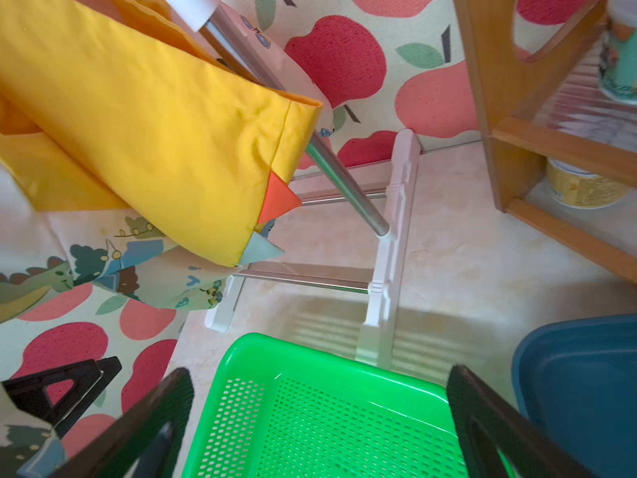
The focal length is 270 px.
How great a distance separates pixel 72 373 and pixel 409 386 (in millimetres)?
293

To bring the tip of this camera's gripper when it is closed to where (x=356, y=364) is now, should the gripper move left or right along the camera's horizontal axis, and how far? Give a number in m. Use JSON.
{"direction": "right", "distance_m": 0.043}

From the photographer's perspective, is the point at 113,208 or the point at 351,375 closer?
the point at 113,208

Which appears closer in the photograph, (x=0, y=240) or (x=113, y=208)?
(x=0, y=240)

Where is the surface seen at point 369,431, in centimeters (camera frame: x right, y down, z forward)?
(6.6, 23.0, 35.1)

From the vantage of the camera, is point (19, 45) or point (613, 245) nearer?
point (19, 45)

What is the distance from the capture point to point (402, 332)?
37.9cm

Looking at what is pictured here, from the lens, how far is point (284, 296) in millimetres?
535

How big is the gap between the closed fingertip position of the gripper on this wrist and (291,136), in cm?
15.3

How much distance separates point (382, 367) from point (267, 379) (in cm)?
19.3

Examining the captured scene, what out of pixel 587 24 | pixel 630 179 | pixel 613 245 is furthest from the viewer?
pixel 613 245

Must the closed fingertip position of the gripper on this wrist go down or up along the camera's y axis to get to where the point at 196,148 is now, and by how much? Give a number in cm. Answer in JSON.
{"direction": "up", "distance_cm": 11.1}

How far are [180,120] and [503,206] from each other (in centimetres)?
37.3

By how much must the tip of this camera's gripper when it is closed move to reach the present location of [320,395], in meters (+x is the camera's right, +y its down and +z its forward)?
(0.003, 0.169, 0.307)

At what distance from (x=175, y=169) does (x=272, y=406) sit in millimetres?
375

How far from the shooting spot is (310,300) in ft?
1.62

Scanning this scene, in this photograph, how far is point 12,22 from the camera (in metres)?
0.15

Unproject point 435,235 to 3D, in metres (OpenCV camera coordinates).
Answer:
(0.179, -0.006, 0.409)

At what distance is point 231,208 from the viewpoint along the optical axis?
22.4cm

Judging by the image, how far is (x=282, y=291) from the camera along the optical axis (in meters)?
0.54

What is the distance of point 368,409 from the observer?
1.182 feet

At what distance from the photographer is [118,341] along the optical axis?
2.097 ft

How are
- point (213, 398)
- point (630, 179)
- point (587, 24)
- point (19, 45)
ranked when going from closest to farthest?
point (19, 45), point (630, 179), point (587, 24), point (213, 398)

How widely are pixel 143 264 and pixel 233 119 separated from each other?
156 millimetres

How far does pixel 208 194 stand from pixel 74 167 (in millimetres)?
97

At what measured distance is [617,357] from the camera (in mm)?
261

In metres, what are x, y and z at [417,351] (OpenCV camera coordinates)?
(0.131, 0.138, 0.359)
